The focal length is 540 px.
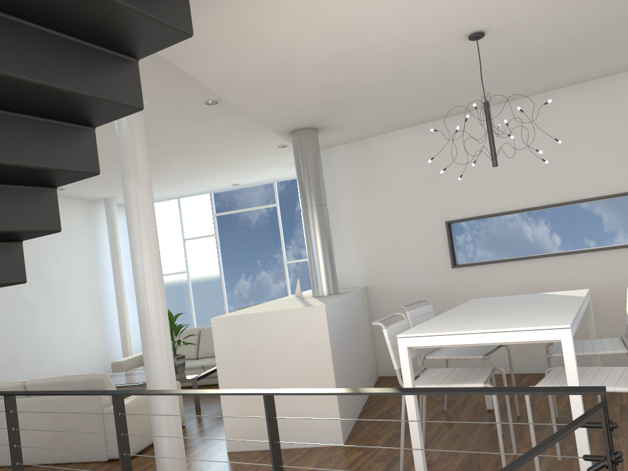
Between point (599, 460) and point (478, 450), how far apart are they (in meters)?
1.75

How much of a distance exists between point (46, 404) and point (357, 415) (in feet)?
6.91

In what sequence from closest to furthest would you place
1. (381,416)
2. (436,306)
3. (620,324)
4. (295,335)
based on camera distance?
(295,335) < (381,416) < (620,324) < (436,306)

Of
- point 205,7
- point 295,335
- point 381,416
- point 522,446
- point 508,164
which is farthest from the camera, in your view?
point 508,164

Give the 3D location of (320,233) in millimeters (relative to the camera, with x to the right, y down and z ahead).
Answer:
(51, -131, 4342)

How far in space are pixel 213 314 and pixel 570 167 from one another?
18.3 ft

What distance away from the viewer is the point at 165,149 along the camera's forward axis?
5280 millimetres

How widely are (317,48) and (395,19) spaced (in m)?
0.44

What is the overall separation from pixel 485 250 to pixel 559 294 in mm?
1441

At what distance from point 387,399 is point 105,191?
4.68 metres

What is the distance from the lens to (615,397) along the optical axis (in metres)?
3.46

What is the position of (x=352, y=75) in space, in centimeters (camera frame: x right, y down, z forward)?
(23, -106, 330)

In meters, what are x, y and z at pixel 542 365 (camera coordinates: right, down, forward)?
(1.82, 0.93, 4.34)

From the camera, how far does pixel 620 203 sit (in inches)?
162

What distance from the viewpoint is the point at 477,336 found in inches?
87.4

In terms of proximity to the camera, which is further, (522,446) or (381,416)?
(381,416)

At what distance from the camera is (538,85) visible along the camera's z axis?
13.3ft

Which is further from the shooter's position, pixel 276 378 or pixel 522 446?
pixel 276 378

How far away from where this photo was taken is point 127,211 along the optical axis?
9.16ft

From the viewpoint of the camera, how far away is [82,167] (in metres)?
1.85

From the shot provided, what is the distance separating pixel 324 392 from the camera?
5.13 feet

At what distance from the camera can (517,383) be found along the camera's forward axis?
4124 mm

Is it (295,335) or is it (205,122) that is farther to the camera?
(205,122)
